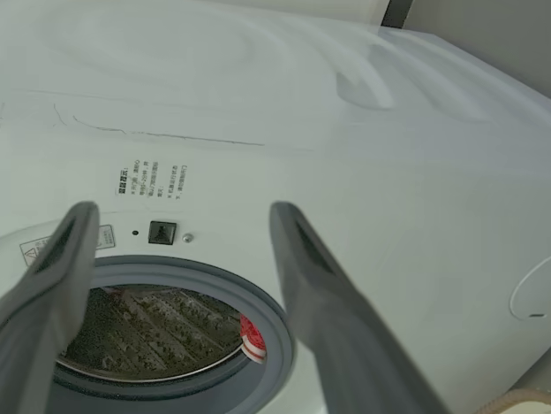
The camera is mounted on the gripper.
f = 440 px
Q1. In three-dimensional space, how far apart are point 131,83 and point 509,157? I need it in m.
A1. Close to 0.32 m.

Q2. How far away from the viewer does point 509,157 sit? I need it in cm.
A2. The camera is 40 cm from point 509,157.

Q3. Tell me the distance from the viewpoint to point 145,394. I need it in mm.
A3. Looks like 613 mm.

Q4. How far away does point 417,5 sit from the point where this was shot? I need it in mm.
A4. Point 417,5 sits about 888 mm away.

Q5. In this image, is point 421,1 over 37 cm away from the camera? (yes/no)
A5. Yes.

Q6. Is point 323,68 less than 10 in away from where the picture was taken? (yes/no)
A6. No.

